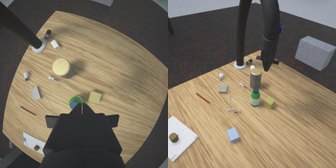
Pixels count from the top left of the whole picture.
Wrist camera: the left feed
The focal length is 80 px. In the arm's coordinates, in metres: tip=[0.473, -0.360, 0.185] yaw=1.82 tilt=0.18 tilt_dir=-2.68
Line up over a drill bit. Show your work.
Drill bit: at (47, 99)
Spot straight below the gripper: (83, 94)
Gap right in the picture ≈ -0.178 m
Gap up in the picture ≈ -0.031 m
Picture right, in the arm's axes = (cos(yaw), sin(yaw)) = (cos(1.82), sin(1.82)) = (-0.247, 0.969)
Picture up, in the arm's axes = (-sin(yaw), cos(yaw)) = (-0.969, -0.247)
Move = gap right * picture right + gap up * picture up = -0.178 * (-0.247, 0.969) + (-0.031) * (-0.969, -0.247) = (0.074, -0.165) m
Target = tip + move = (0.473, -0.360) + (0.074, -0.165) = (0.547, -0.525) m
Distance to move = sqrt(0.074^2 + (-0.165)^2) = 0.181 m
Lined up before moving (within 0.02 m)? 0.181 >= 0.02, so no
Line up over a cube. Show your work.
Cube: at (94, 97)
Spot straight below the gripper: (83, 94)
Gap right in the picture ≈ 0.045 m
Gap up in the picture ≈ -0.009 m
Picture right, in the arm's axes = (cos(yaw), sin(yaw)) = (cos(1.82), sin(1.82)) = (-0.247, 0.969)
Picture up, in the arm's axes = (-sin(yaw), cos(yaw)) = (-0.969, -0.247)
Move = gap right * picture right + gap up * picture up = 0.045 * (-0.247, 0.969) + (-0.009) * (-0.969, -0.247) = (-0.002, 0.046) m
Target = tip + move = (0.473, -0.360) + (-0.002, 0.046) = (0.471, -0.314) m
Distance to move = sqrt((-0.002)^2 + 0.046^2) = 0.046 m
Lined up before moving (within 0.02 m)? 0.046 >= 0.02, so no
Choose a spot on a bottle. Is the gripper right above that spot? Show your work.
Bottle: at (74, 102)
Spot straight below the gripper: (83, 94)
Gap right in the picture ≈ -0.028 m
Gap up in the picture ≈ -0.018 m
Picture right, in the arm's axes = (cos(yaw), sin(yaw)) = (cos(1.82), sin(1.82)) = (-0.247, 0.969)
Picture up, in the arm's axes = (-sin(yaw), cos(yaw)) = (-0.969, -0.247)
Move = gap right * picture right + gap up * picture up = -0.028 * (-0.247, 0.969) + (-0.018) * (-0.969, -0.247) = (0.024, -0.023) m
Target = tip + move = (0.473, -0.360) + (0.024, -0.023) = (0.497, -0.383) m
Distance to move = sqrt(0.024^2 + (-0.023)^2) = 0.033 m
Lined up (within 0.02 m)? 0.033 >= 0.02, so no
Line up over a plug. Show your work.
Plug: at (55, 45)
Spot straight below the gripper: (83, 94)
Gap right in the picture ≈ -0.131 m
Gap up in the picture ≈ 0.231 m
Picture right, in the arm's axes = (cos(yaw), sin(yaw)) = (cos(1.82), sin(1.82)) = (-0.247, 0.969)
Picture up, in the arm's axes = (-sin(yaw), cos(yaw)) = (-0.969, -0.247)
Move = gap right * picture right + gap up * picture up = -0.131 * (-0.247, 0.969) + 0.231 * (-0.969, -0.247) = (-0.191, -0.184) m
Target = tip + move = (0.473, -0.360) + (-0.191, -0.184) = (0.282, -0.544) m
Distance to move = sqrt((-0.191)^2 + (-0.184)^2) = 0.265 m
Lined up before moving (within 0.02 m)? 0.265 >= 0.02, so no
